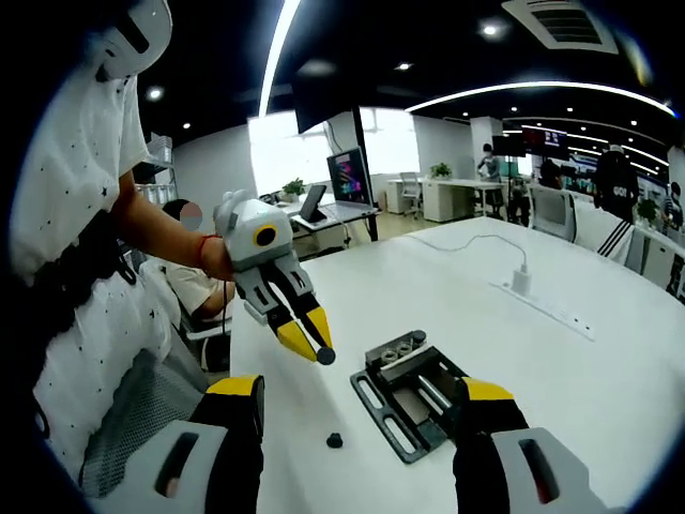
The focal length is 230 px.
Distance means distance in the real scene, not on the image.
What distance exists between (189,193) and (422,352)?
4743mm

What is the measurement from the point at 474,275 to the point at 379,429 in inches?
17.18

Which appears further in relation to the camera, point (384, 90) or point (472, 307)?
point (384, 90)

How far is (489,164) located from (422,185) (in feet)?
4.21

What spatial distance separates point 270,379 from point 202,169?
180.76 inches

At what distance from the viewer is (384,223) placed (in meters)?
3.87

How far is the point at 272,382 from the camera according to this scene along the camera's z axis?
299mm

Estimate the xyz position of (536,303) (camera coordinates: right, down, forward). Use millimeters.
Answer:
(387, 67, 357)

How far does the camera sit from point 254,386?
0.400ft

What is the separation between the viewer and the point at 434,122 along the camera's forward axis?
4.42m

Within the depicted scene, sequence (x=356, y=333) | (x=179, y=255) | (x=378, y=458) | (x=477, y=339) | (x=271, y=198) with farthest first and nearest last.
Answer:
(x=271, y=198)
(x=356, y=333)
(x=477, y=339)
(x=179, y=255)
(x=378, y=458)

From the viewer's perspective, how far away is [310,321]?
23.0 centimetres

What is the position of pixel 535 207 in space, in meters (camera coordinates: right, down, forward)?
(1.467, -0.514, 1.324)

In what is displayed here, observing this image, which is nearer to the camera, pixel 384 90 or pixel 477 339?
pixel 477 339

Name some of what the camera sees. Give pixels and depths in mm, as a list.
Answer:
- stopper (323, 357): 207 mm

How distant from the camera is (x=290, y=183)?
9.794ft

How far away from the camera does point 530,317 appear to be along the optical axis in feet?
1.08

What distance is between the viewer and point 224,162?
3446 millimetres
